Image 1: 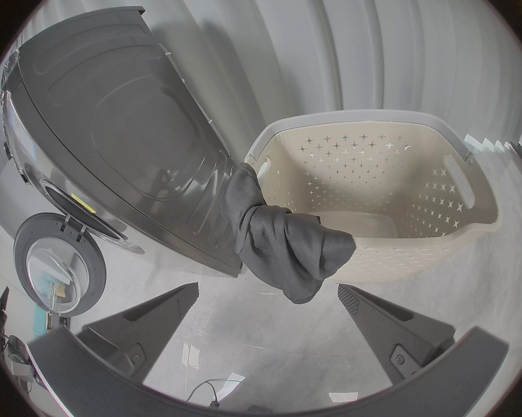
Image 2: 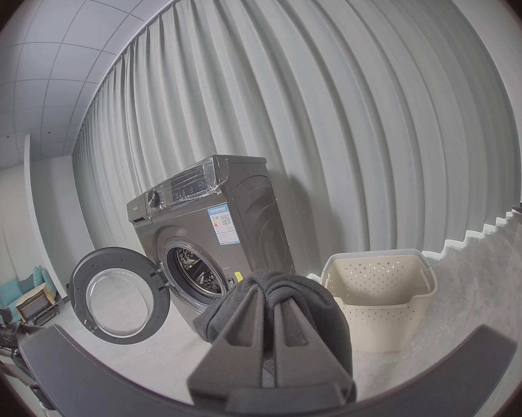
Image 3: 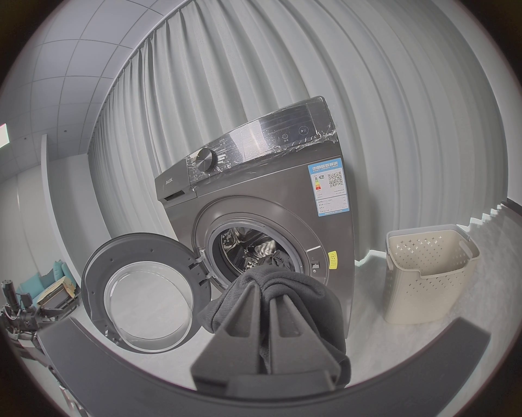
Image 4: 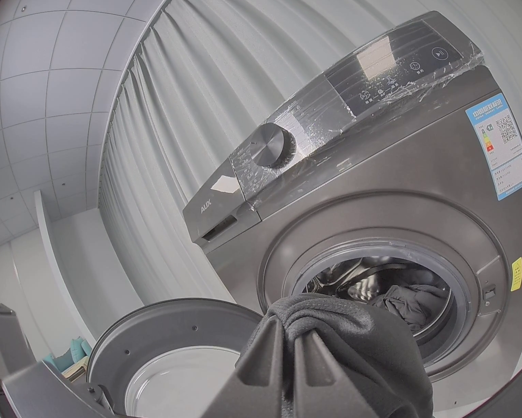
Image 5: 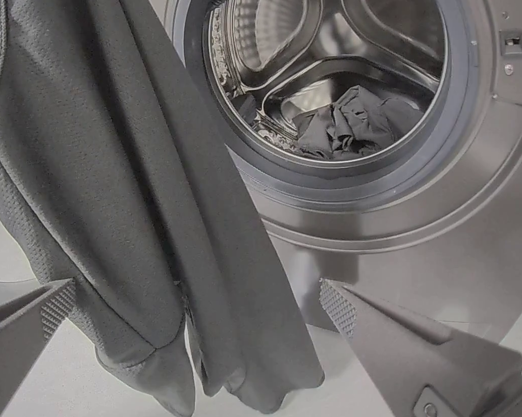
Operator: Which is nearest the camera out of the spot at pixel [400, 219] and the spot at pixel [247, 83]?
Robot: The spot at pixel [400, 219]
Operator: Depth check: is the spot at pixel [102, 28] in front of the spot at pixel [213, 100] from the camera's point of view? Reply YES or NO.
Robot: YES
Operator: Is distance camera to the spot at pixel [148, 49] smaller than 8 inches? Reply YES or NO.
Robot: YES
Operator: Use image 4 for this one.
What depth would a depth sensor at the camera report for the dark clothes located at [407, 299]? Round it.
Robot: 13 inches
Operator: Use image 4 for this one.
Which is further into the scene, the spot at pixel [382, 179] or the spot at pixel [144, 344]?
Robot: The spot at pixel [144, 344]
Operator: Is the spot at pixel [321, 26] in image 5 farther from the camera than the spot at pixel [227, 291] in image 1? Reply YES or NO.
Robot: NO
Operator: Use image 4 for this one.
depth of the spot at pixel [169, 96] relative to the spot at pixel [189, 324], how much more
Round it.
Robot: 34 inches
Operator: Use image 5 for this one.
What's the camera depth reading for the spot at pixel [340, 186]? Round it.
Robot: 13 inches
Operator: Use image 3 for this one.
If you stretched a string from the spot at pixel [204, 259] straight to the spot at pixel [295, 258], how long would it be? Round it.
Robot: 13 inches
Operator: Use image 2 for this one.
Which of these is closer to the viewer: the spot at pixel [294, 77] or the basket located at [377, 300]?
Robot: The basket located at [377, 300]
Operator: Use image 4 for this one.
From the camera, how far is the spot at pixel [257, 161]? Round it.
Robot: 10 inches
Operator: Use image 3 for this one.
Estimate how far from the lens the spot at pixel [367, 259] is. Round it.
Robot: 32 inches
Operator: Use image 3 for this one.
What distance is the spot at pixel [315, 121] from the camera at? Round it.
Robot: 9 inches
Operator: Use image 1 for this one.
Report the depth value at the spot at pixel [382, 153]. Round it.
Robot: 11 inches
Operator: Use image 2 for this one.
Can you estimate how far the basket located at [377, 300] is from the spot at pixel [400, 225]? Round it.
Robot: 18 inches
